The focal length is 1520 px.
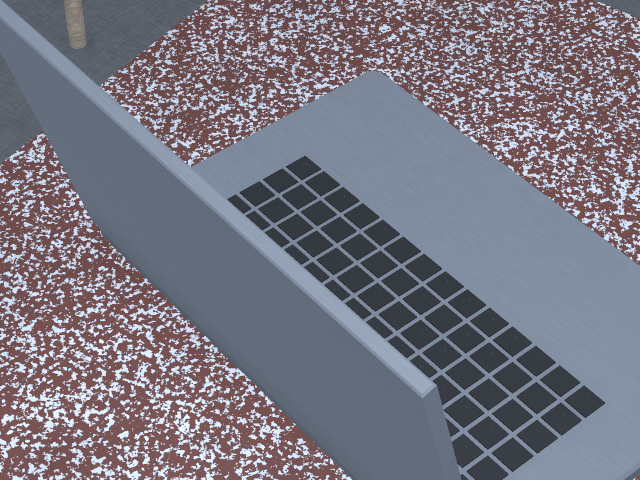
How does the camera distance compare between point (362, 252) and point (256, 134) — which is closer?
point (362, 252)

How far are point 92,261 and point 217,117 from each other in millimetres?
153

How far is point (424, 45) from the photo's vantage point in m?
1.091

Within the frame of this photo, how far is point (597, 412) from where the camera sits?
33.36 inches

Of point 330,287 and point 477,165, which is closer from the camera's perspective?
point 330,287

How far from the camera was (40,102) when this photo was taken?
82.6 centimetres

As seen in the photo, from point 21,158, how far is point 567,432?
0.405 meters

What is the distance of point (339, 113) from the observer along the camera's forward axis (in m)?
1.021

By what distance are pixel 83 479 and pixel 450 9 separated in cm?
47.6

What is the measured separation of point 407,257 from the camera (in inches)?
36.51

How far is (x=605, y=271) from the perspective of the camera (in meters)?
0.922

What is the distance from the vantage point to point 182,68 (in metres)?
1.071

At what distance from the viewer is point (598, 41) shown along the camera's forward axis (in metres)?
1.097

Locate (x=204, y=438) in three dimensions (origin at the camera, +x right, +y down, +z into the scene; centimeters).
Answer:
(-6.4, 11.0, 84.7)

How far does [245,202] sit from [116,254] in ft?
0.286

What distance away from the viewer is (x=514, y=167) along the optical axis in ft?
3.292

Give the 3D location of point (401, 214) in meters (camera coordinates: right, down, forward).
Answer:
(0.051, -0.016, 0.955)

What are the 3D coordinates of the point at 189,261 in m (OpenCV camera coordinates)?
(-0.068, 0.011, 0.789)

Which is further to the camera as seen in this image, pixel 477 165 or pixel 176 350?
pixel 477 165

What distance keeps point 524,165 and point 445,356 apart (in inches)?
7.33

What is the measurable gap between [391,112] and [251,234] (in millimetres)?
381
